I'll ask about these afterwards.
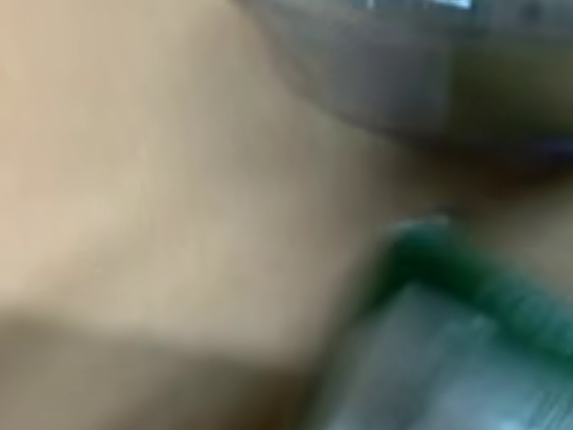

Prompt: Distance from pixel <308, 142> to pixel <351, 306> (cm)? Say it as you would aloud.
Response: Three centimetres.

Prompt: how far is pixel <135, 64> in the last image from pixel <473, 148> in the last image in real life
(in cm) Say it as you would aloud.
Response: Seven centimetres.

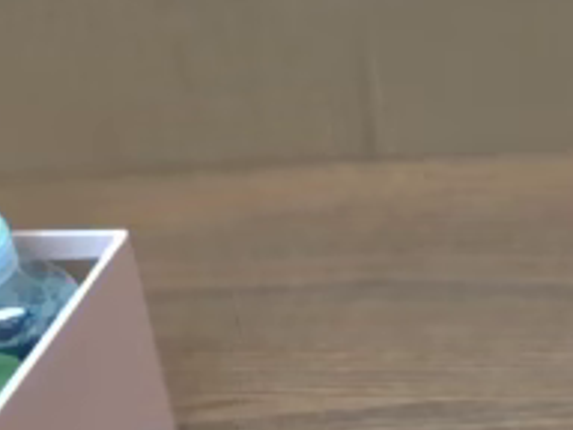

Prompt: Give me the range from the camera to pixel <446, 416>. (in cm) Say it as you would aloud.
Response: Forty centimetres.

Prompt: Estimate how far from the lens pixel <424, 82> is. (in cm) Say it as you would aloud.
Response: Sixty-one centimetres.

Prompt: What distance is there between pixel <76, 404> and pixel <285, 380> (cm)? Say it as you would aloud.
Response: Fourteen centimetres.

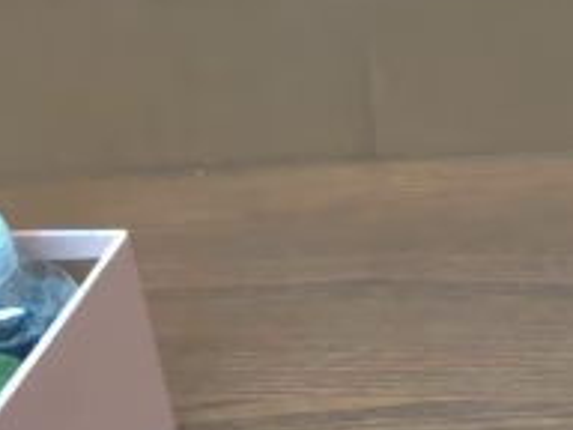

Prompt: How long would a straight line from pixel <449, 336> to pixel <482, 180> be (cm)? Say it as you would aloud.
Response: Seventeen centimetres.

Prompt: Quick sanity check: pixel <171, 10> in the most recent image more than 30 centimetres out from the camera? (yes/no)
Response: Yes.

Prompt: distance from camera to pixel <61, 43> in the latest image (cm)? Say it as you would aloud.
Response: Sixty-five centimetres.

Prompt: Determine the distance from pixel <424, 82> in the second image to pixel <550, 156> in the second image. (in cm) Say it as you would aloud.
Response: Nine centimetres.

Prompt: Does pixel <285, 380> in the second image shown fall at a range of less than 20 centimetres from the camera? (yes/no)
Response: No.

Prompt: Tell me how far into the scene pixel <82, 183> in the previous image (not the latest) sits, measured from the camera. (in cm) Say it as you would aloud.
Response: Sixty-eight centimetres.

